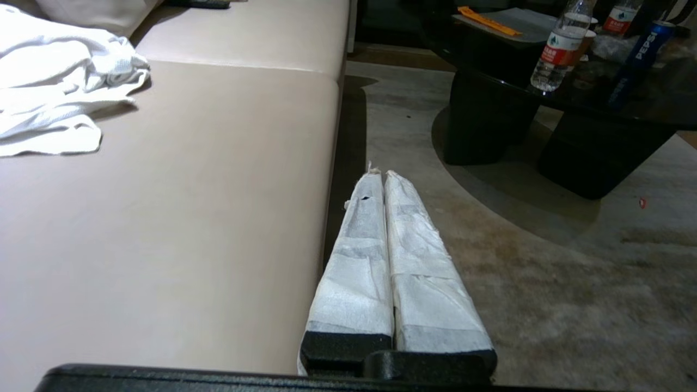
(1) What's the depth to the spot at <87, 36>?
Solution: Roughly 59.6 centimeters
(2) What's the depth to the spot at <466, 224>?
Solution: Roughly 107.4 centimeters
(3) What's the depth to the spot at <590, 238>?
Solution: Roughly 107.7 centimeters
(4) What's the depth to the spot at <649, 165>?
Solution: Roughly 142.5 centimeters
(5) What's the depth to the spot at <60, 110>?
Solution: Roughly 50.7 centimeters
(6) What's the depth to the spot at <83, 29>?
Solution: Roughly 67.4 centimeters
